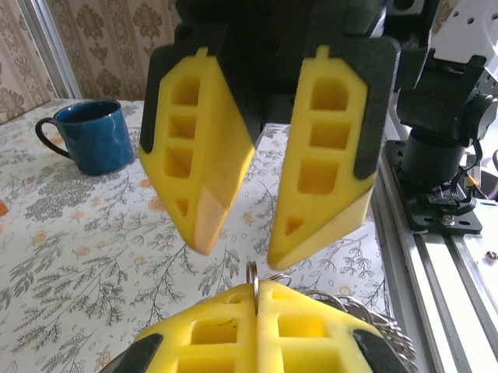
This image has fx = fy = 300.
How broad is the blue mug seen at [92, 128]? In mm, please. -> Close to 116 millimetres.
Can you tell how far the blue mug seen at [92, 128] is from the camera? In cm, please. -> The blue mug seen at [92, 128] sits about 39.5 centimetres away.
